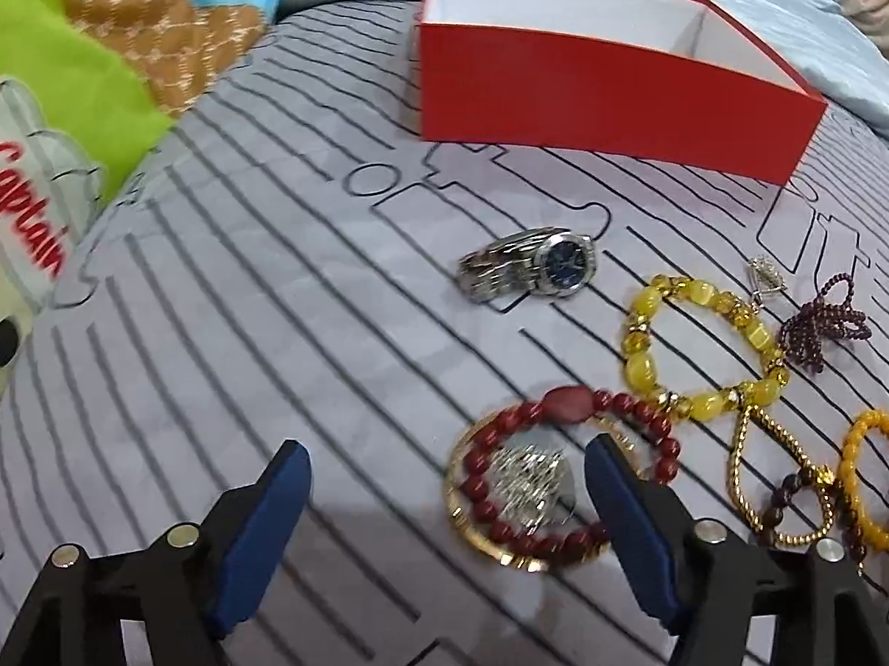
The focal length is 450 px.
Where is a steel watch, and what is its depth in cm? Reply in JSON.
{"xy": [529, 274], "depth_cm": 16.5}
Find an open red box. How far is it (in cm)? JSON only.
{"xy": [599, 101], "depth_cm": 19.1}
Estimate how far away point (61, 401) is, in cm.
13.7
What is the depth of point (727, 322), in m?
0.164
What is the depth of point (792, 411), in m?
0.141
